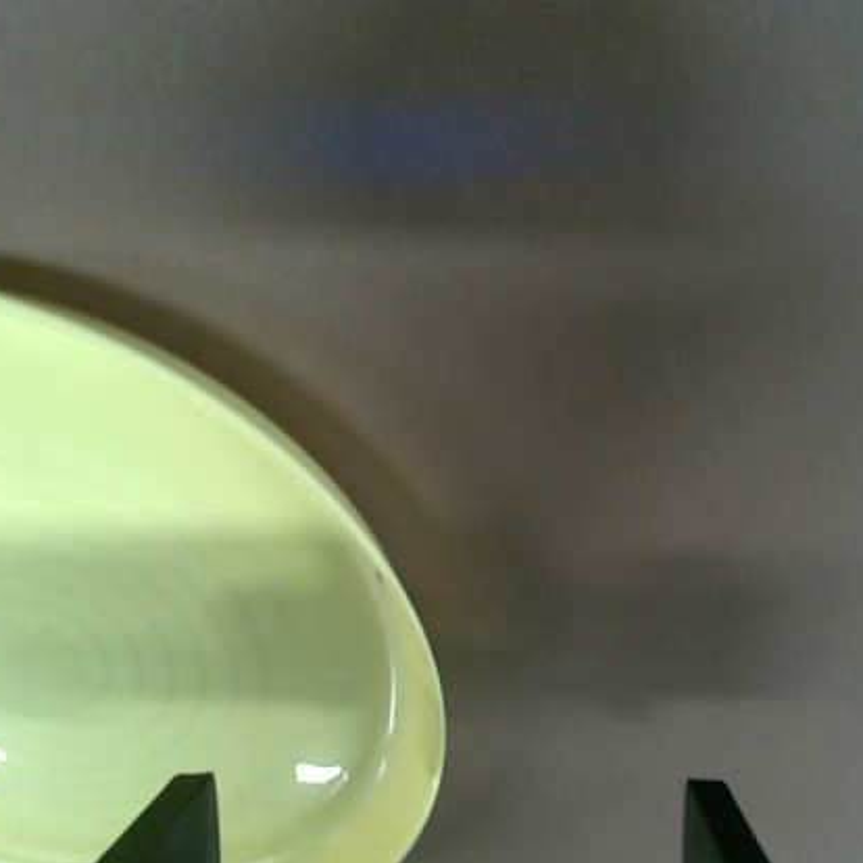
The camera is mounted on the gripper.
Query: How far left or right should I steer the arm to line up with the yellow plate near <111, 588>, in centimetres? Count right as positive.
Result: -7.1
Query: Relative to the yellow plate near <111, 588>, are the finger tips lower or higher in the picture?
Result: lower
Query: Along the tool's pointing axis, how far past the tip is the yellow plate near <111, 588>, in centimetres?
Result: 0.6
